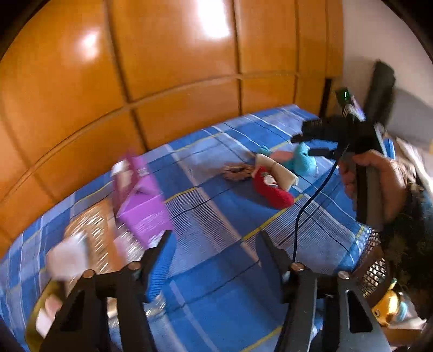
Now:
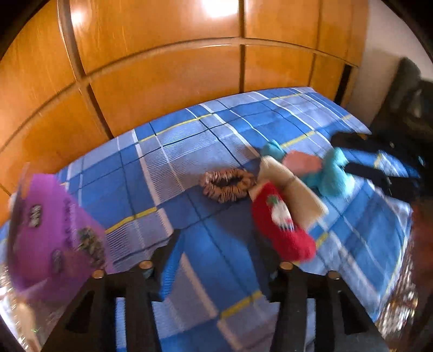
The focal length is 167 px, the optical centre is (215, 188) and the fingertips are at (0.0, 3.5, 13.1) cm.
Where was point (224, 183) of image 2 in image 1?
[236, 171]
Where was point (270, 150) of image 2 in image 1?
[261, 151]
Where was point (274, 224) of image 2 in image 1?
[265, 185]
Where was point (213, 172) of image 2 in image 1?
[228, 165]
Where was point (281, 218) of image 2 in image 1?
[269, 182]
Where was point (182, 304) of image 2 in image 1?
[219, 237]
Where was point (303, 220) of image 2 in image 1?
[284, 185]
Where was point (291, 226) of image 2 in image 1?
[275, 185]
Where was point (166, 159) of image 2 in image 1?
[197, 161]
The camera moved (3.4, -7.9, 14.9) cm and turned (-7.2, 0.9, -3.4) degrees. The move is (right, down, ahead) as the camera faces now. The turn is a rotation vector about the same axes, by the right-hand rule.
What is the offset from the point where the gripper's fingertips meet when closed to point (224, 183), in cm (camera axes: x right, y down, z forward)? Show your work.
Match in image 1: (236, 171)
Lens distortion: small
Corrected for the turn = (236, 171) rotated by (7.2, -0.9, 3.4) degrees = (235, 151)
Parallax in y = 151 - 183 = -32 px
Pixels from centre = 151 - 188 = -37 px
Depth = (focal length * move down - pixels from centre * move ahead) / parallax = (167 * (-7.9) - (-37) * 14.9) / (-32) = (-1319.3 - (-551.3)) / (-32) = -768 / (-32) = 24.0 cm
Right of the camera = (x - centre x) * depth / focal length = (224 - 215) * 24.0 / 167 = 1.3 cm
Down from the camera = (y - centre y) * depth / focal length = (183 - 188) * 24.0 / 167 = -0.7 cm
From the fingertips = (right, down, depth) - fingertips = (1.3, -0.7, 24.0) - (0.0, 3.5, 13.1) = (1.3, -4.2, 10.9) cm
Between the fingers? no
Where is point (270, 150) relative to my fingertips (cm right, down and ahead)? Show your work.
Match in image 1: (261, 151)
Lens distortion: small
Corrected for the turn = (261, 151) rotated by (7.2, -0.9, 3.4) degrees = (263, 131)
Parallax in y = 131 - 150 = -19 px
Pixels from centre = 131 - 188 = -57 px
Depth = (focal length * move down - pixels from centre * move ahead) / parallax = (167 * (-7.9) - (-57) * 14.9) / (-19) = (-1319.3 - (-849.3)) / (-19) = -470 / (-19) = 24.7 cm
Right of the camera: about 8.7 cm
Down from the camera: about -6.1 cm
From the fingertips = (right, down, depth) - fingertips = (8.7, -6.1, 24.7) - (0.0, 3.5, 13.1) = (8.7, -9.6, 11.6) cm
Between the fingers? no
